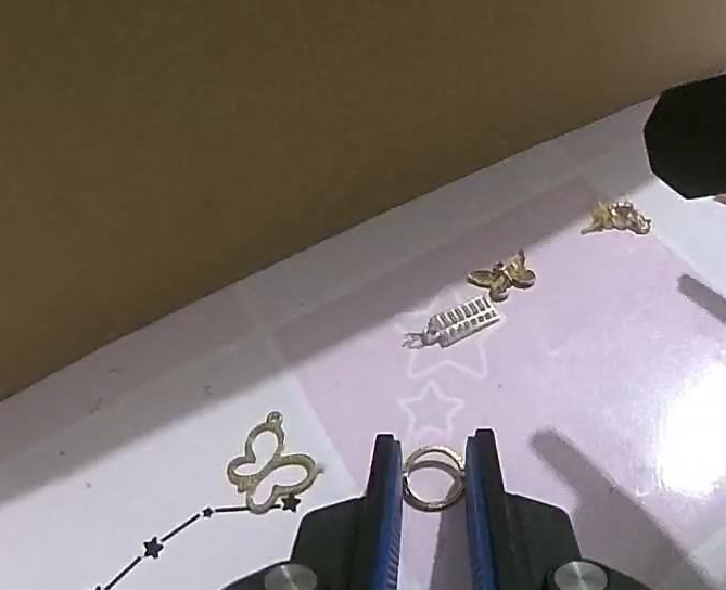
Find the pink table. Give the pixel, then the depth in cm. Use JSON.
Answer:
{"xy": [702, 427], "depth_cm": 12.4}

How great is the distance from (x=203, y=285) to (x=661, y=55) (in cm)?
14.8

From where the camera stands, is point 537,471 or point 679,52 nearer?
point 537,471

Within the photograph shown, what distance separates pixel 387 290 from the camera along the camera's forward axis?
0.161 m

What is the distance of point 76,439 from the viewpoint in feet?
0.486

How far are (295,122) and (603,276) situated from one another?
0.081 metres

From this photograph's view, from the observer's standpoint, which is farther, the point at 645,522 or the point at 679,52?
the point at 679,52

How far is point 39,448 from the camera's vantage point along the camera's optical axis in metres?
0.148

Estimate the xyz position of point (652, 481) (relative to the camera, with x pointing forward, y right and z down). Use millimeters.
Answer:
(119, 56, 37)

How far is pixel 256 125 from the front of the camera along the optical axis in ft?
0.456

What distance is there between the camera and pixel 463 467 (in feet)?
0.421

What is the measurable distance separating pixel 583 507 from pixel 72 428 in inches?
4.64

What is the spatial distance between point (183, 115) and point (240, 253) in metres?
0.044

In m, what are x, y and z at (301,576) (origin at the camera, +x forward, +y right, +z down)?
(0.080, -0.009, 0.036)

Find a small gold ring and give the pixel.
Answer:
(433, 476)

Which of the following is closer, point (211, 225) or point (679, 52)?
point (211, 225)

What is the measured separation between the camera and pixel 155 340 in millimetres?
163

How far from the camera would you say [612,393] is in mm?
133

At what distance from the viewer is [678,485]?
11.7cm
